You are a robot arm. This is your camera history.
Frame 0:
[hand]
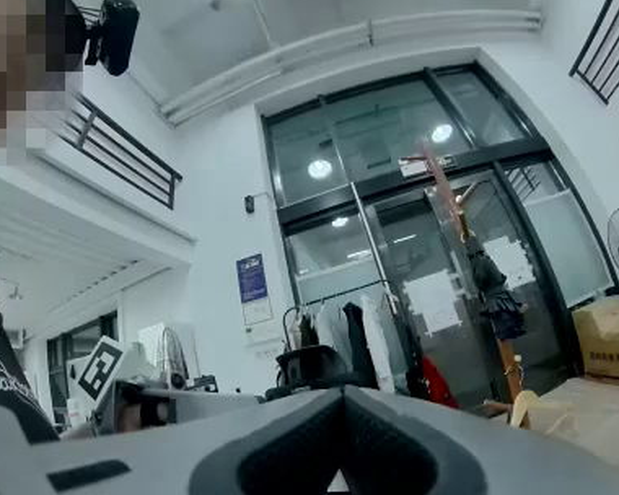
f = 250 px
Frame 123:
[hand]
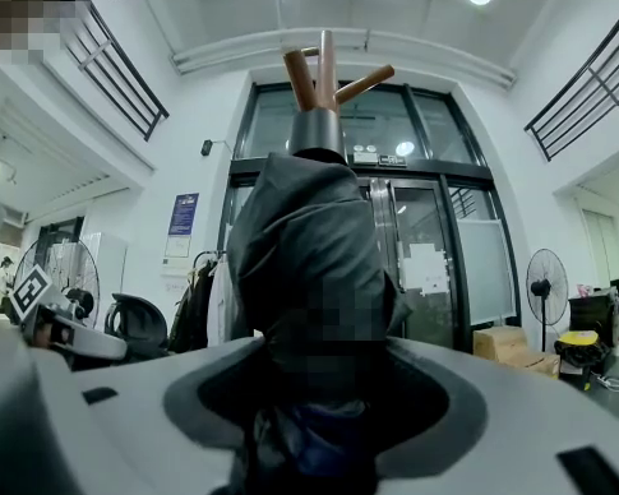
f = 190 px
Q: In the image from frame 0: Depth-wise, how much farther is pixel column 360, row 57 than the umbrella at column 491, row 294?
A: ~2.46m
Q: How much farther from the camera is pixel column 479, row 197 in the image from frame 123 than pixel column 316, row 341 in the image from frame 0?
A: 0.28m
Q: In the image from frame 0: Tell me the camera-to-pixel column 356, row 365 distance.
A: ~1.55m
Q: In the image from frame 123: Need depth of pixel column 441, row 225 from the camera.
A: ~1.86m
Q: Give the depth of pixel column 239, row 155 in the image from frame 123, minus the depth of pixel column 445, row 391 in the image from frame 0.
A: 0.82m
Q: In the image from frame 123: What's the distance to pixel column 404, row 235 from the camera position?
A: ~1.87m
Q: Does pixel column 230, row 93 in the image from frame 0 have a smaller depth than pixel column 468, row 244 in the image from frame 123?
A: No
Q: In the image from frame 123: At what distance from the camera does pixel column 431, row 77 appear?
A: ~2.15m
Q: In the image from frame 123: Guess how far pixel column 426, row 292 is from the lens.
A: ~1.71m
